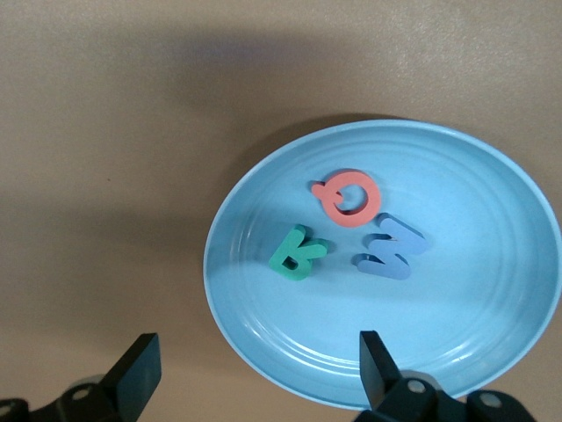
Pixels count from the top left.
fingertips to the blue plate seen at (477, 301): 5.3 in.
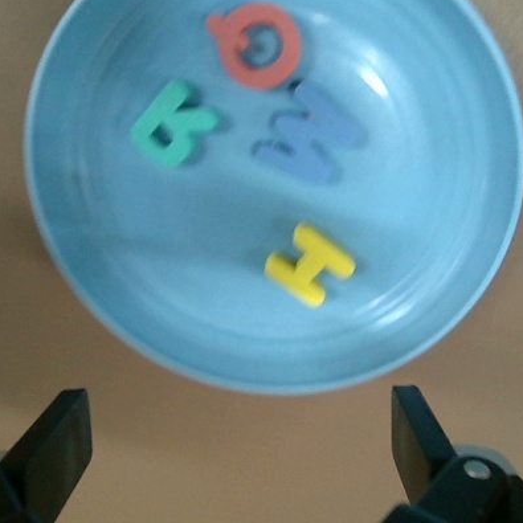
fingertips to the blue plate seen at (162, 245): 3.7 in.
